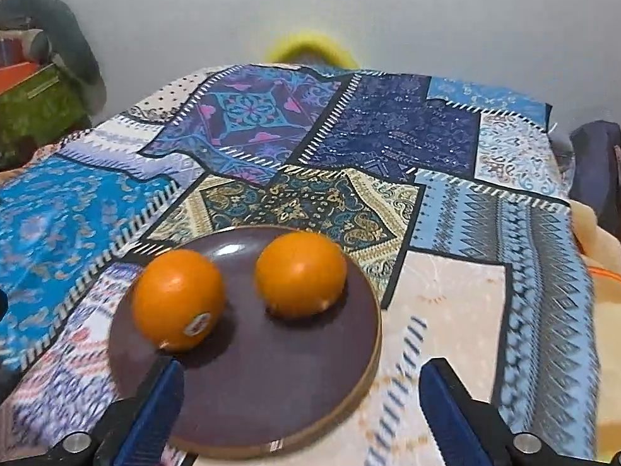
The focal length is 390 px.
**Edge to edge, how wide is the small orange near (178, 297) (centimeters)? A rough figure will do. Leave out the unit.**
6

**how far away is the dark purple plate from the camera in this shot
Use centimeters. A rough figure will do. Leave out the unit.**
25

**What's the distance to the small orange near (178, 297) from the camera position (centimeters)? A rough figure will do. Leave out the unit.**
23

